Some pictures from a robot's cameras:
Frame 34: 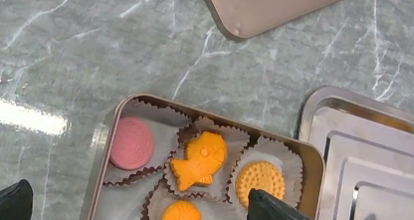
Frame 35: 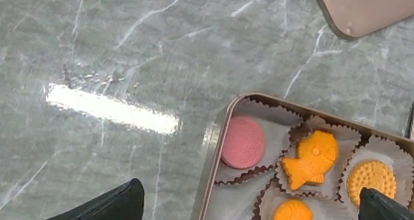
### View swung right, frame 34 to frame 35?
No.

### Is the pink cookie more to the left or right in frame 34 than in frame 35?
Left.

